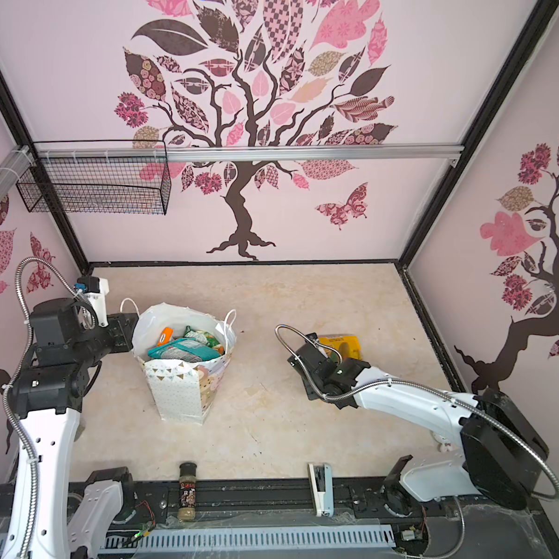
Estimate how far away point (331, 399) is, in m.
0.63
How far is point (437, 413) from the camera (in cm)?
48.1
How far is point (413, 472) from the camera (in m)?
0.62
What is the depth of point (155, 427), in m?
0.87
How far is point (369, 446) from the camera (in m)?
0.83
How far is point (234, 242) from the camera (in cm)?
120.9
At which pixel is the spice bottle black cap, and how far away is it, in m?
(187, 485), 0.749 m
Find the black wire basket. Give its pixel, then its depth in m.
(68, 185), 1.228 m
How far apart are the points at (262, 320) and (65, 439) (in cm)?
73.4
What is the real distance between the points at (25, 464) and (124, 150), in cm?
79.0
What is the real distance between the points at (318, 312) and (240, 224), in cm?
39.7
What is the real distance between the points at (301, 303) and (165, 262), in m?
0.53
